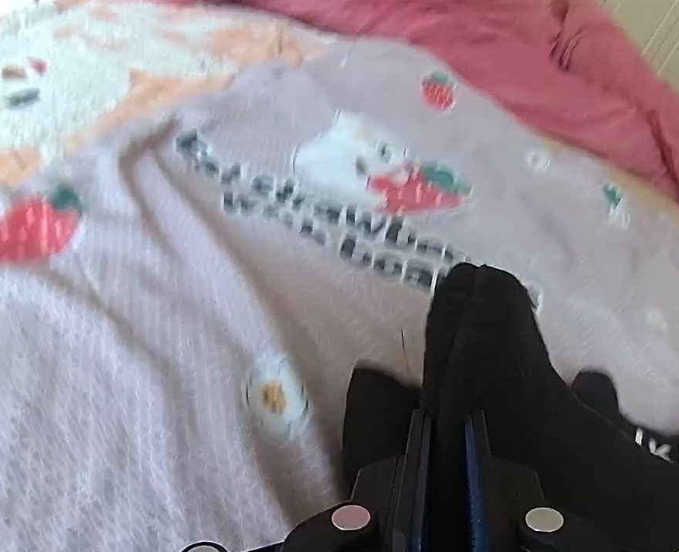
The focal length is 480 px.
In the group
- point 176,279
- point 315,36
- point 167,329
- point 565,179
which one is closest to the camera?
point 167,329

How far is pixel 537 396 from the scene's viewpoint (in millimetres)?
139

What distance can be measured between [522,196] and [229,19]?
0.512m

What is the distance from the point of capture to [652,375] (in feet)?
0.973

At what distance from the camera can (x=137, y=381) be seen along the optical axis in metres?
0.172

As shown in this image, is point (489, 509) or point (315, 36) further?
point (315, 36)

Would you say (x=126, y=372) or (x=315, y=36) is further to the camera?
(x=315, y=36)

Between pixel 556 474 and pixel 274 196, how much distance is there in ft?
0.784

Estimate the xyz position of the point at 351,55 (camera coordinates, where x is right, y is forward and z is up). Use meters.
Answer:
(0.004, 0.580, 0.287)

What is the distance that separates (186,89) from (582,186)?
46.4cm

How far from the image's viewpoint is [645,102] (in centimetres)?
83.3

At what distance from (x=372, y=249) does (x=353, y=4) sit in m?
0.633

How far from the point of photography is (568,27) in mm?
977

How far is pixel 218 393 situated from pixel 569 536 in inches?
5.73

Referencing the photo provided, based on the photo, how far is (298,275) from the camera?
25.6 centimetres

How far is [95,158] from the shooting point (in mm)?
254

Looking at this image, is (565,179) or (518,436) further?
(565,179)

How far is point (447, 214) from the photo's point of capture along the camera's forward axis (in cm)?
35.1

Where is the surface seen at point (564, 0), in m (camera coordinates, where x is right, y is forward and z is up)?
(0.577, 1.071, 0.793)

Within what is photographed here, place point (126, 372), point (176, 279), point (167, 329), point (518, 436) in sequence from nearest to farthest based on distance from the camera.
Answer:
point (518, 436) → point (126, 372) → point (167, 329) → point (176, 279)

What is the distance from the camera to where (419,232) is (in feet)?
1.055

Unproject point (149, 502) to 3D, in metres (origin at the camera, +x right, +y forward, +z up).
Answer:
(-0.069, 0.142, -0.074)

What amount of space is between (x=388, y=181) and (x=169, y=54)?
0.297 metres
